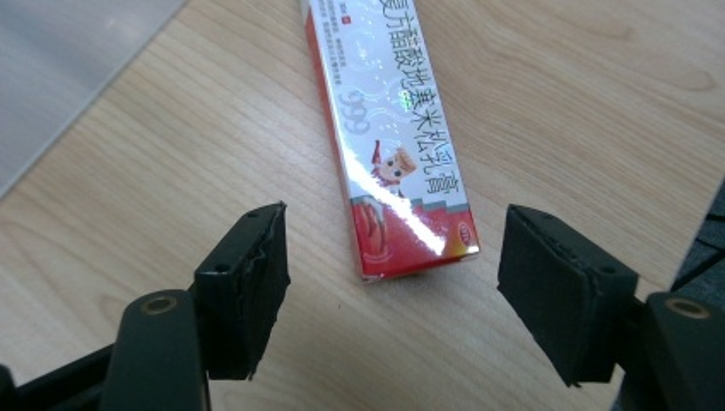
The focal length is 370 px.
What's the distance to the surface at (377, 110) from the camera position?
About 0.132 metres.
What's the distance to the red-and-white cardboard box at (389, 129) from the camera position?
About 0.130 metres.
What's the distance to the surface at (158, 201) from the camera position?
About 0.147 metres.
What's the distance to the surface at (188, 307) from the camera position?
About 0.064 metres.
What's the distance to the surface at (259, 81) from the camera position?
About 0.159 metres.
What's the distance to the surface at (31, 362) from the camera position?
About 0.134 metres.
